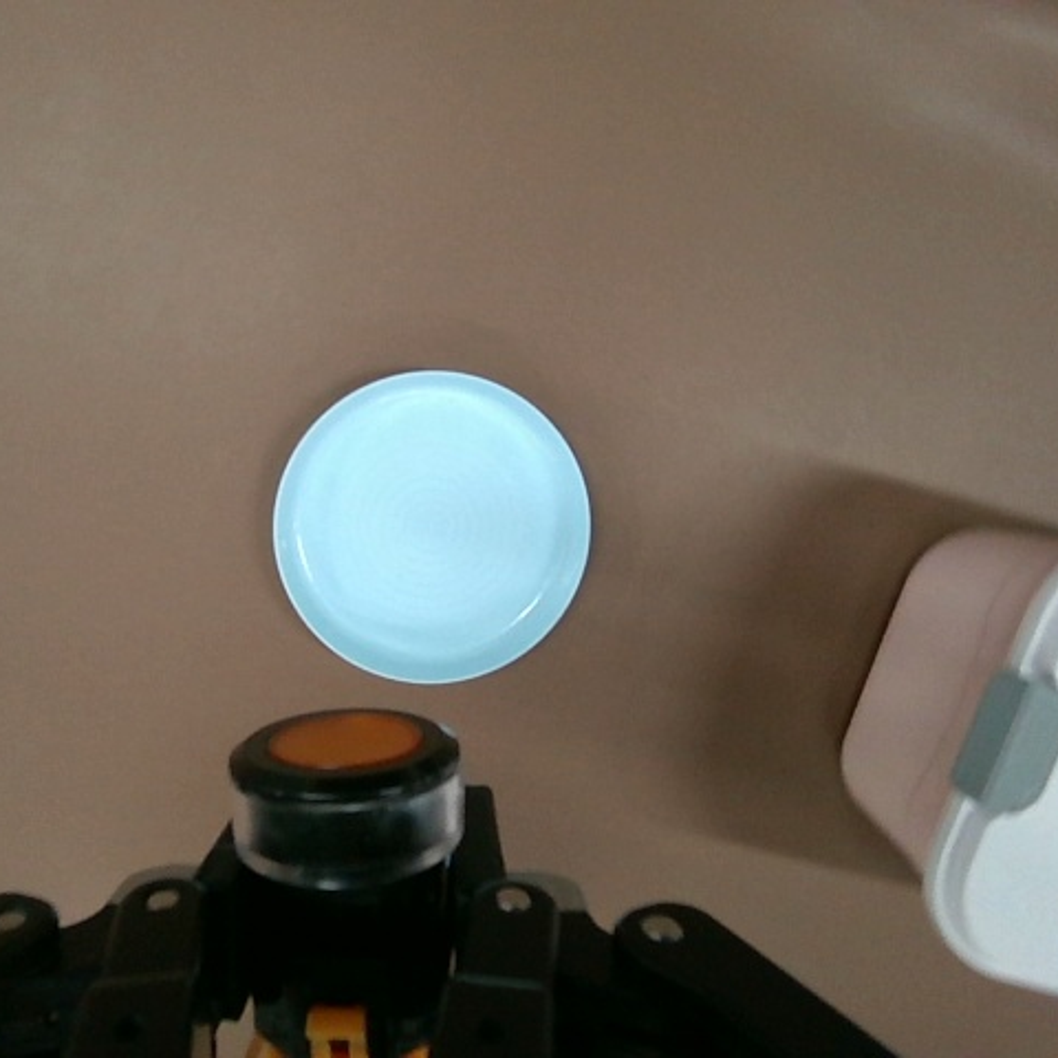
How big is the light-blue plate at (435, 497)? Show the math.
Physical size ~ 18.6 cm
Opposite edges: (274, 526), (589, 526)
Apparent size = 589 - 274 = 315 px
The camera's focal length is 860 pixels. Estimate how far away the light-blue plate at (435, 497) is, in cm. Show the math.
Depth = focal length * physical size / apparent size = 860 * 18.6 / 315 = 50.8 cm
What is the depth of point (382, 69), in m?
0.472
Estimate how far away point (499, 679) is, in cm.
54.0
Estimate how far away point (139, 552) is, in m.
0.513
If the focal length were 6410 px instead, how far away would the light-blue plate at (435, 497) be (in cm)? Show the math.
Depth = focal length * physical size / apparent size = 6410 * 18.6 / 315 = 378.5 cm
